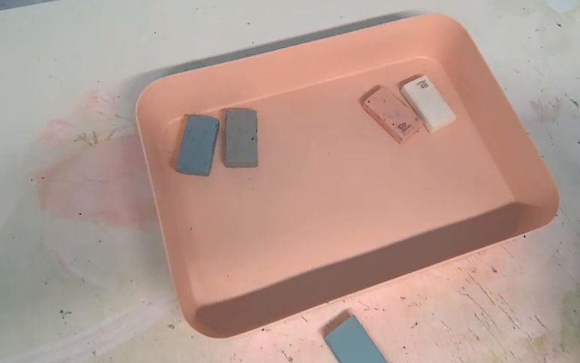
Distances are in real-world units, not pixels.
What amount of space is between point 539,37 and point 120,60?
383 millimetres

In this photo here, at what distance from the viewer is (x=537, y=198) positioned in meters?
0.37

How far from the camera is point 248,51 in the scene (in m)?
0.44

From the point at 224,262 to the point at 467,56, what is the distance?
0.26 m

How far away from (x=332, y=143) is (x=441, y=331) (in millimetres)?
154

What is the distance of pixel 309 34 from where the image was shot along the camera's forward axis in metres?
0.45

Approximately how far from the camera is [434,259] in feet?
1.20

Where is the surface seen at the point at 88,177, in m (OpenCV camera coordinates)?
(-0.152, -0.003, 0.383)

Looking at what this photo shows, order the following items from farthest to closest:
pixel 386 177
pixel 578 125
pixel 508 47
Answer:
1. pixel 508 47
2. pixel 578 125
3. pixel 386 177

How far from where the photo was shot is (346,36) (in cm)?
40.0

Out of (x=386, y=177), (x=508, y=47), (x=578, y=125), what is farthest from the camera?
(x=508, y=47)

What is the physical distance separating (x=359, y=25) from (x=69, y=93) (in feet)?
0.84

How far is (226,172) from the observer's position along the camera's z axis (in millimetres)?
387

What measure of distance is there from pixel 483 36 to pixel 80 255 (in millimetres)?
384

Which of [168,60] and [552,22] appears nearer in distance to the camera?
[168,60]

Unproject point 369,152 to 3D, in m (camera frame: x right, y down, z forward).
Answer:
(0.064, -0.021, 0.401)

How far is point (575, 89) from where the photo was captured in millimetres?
439

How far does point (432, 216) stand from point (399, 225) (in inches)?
1.07

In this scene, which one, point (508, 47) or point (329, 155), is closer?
point (329, 155)

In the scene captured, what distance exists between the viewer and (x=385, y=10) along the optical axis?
0.47m

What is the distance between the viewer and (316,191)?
1.262 feet

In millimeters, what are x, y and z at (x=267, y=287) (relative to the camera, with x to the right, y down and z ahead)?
(-15, 69, 353)
